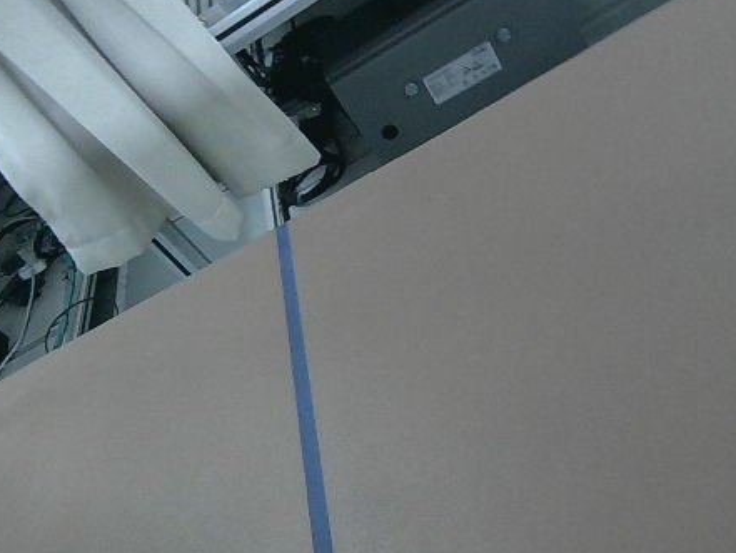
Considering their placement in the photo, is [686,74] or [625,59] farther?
[625,59]

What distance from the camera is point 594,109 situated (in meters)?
0.472

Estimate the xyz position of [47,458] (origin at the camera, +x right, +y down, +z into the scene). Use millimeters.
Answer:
(-215, 122, 522)

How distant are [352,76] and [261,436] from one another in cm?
105.9

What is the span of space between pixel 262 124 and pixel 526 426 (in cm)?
79.6

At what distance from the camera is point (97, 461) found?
1.619 ft

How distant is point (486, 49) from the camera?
1395 mm

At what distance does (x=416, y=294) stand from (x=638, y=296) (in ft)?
0.411

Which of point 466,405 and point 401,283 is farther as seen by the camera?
point 401,283

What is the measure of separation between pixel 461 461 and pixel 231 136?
800 millimetres

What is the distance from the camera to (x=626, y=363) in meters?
0.354

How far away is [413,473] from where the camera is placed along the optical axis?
37.3 cm

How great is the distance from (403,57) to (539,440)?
1133mm

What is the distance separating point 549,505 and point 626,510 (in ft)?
0.103

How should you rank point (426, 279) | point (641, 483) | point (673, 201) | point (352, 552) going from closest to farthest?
point (641, 483)
point (352, 552)
point (673, 201)
point (426, 279)

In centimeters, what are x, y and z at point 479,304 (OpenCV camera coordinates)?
(6.0, 1.5, 42.0)

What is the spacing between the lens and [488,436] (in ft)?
1.198

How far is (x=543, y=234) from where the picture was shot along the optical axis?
43.0 centimetres

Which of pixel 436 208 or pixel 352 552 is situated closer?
pixel 352 552

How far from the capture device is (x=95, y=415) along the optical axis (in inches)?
20.67

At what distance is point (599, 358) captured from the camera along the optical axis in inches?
14.28

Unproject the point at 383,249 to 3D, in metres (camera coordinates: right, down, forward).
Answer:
(0.009, -0.017, 0.488)

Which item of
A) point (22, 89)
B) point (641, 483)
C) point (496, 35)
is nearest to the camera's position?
point (641, 483)
